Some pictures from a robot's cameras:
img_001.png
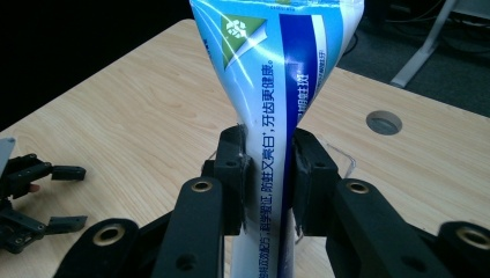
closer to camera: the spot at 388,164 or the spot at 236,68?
the spot at 236,68

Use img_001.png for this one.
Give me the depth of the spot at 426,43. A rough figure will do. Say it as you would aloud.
fifty-four inches

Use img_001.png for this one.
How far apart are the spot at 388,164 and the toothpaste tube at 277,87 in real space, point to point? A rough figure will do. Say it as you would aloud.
twelve inches

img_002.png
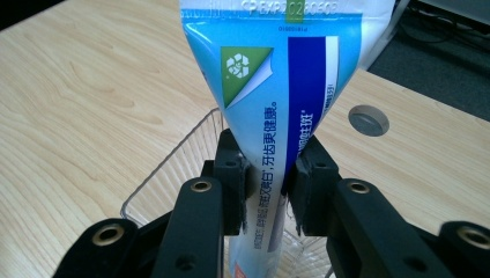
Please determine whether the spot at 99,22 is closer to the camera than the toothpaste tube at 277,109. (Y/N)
N

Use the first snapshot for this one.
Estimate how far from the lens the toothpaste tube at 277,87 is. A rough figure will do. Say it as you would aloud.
three inches

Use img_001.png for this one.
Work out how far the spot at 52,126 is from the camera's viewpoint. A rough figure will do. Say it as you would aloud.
eighteen inches

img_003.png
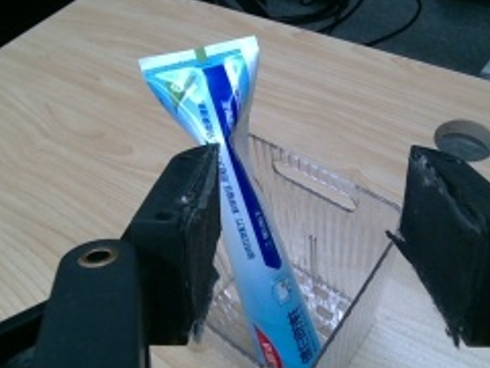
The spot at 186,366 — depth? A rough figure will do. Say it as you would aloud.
eleven inches

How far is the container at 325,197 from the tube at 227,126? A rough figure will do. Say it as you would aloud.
three inches

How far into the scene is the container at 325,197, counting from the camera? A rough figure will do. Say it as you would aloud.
nine inches

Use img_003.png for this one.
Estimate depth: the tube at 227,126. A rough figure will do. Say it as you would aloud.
eight inches

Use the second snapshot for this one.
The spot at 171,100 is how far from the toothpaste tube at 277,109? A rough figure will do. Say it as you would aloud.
eleven inches

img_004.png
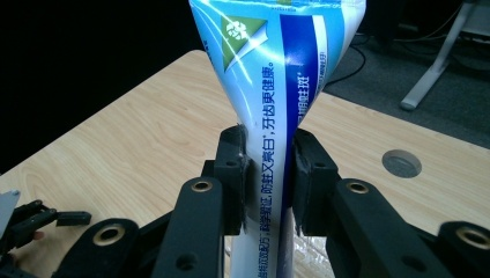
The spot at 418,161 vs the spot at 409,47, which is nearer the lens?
the spot at 418,161

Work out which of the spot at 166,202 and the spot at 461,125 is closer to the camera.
the spot at 166,202

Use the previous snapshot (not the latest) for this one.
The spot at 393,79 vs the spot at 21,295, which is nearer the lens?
the spot at 21,295

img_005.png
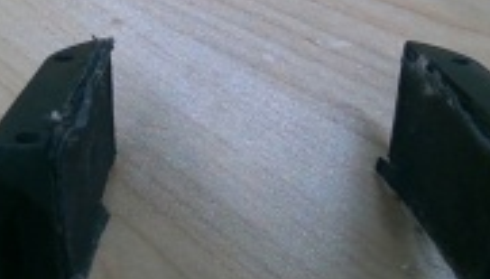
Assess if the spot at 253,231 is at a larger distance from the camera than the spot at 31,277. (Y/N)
Y

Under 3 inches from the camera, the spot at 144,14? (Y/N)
N

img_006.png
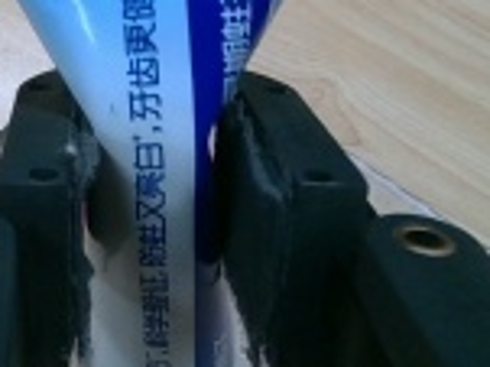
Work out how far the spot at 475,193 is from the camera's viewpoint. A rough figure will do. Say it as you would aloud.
ten inches

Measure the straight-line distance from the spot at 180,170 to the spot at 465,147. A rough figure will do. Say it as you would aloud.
eight inches

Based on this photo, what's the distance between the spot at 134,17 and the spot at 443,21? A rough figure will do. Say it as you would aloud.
ten inches

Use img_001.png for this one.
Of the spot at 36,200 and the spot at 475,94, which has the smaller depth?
the spot at 36,200

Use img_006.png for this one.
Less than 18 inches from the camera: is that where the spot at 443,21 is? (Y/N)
Y

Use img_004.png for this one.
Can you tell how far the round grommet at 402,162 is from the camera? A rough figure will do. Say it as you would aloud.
fourteen inches

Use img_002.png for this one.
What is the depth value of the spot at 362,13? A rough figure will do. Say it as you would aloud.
two inches

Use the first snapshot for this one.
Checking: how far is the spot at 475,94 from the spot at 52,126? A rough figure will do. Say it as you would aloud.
sixty-six inches

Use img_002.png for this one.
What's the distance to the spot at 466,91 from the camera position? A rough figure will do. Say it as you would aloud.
forty-nine inches

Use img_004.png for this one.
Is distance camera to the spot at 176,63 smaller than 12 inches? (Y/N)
N

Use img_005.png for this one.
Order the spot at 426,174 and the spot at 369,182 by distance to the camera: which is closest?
the spot at 426,174

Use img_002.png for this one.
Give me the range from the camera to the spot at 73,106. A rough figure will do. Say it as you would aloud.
thirteen inches

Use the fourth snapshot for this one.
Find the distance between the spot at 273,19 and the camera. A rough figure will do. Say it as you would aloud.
three inches

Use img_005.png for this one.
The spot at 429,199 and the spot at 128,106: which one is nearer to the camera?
the spot at 429,199

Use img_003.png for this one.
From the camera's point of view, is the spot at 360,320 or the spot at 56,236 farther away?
the spot at 56,236

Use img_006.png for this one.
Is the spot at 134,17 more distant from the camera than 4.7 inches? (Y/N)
N

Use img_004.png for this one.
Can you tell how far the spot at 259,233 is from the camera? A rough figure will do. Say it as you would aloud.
four inches

